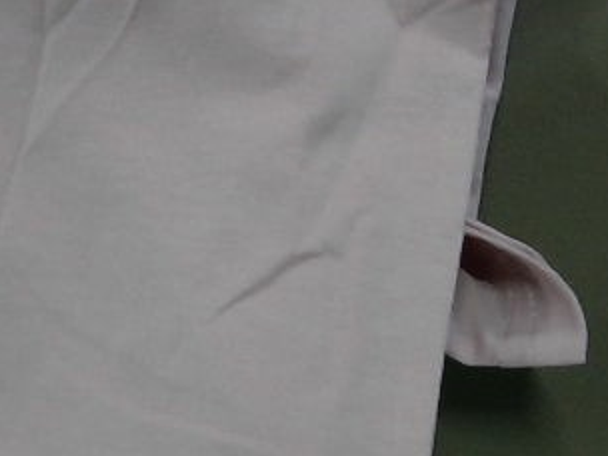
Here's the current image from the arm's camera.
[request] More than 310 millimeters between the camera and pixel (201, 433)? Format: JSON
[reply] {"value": false}
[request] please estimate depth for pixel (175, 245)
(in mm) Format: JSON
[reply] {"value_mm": 229}
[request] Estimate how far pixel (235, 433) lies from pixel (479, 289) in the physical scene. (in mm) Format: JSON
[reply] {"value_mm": 70}
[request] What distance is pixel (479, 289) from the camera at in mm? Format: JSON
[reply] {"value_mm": 231}
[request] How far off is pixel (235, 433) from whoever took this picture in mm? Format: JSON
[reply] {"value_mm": 221}
